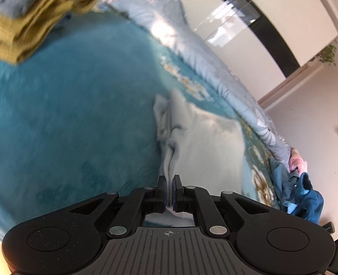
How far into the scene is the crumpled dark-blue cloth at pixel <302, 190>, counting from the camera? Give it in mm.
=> Approx. 401 millimeters
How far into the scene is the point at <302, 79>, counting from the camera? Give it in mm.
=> Approx. 2733 millimeters
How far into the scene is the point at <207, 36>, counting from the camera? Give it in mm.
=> Approx. 1628 millimeters
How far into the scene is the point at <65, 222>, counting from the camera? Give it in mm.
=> Approx. 57 millimeters
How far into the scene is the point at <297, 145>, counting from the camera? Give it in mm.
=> Approx. 2179 millimeters
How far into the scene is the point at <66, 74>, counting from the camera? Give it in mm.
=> Approx. 184 millimeters
